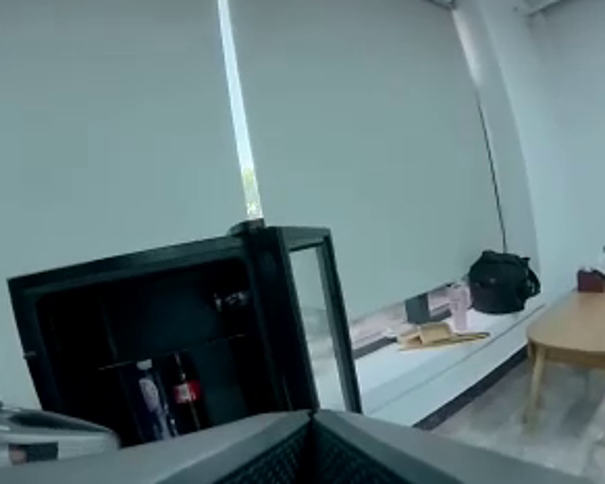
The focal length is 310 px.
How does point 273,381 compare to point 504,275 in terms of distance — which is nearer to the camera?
point 273,381

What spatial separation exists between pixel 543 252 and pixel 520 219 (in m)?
0.28

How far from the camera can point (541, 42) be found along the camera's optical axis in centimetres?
215.4

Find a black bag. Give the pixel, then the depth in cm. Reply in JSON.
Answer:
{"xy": [500, 283], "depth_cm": 156.8}

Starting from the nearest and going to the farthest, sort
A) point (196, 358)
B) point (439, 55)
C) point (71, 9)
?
point (196, 358) → point (71, 9) → point (439, 55)

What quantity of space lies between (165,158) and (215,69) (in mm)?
446

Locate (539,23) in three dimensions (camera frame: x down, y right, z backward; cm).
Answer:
(-201.4, 210.0, -211.5)

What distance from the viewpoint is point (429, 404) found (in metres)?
1.31

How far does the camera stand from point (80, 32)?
3.273 ft

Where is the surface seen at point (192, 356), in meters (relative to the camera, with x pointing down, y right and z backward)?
(0.278, -0.272, -0.723)

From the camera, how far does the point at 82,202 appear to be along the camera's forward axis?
1.00 m

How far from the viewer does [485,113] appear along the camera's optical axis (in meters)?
1.95

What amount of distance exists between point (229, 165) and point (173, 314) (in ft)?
2.31

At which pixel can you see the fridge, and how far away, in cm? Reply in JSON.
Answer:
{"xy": [121, 327], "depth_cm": 67.3}

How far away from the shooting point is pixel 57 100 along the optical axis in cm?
96.6

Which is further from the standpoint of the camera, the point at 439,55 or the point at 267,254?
the point at 439,55

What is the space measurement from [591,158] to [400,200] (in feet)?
6.71

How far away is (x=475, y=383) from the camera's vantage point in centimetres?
146.2

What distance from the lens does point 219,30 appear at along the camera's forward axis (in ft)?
4.07

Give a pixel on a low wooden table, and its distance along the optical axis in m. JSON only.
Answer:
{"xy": [601, 327], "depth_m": 0.965}
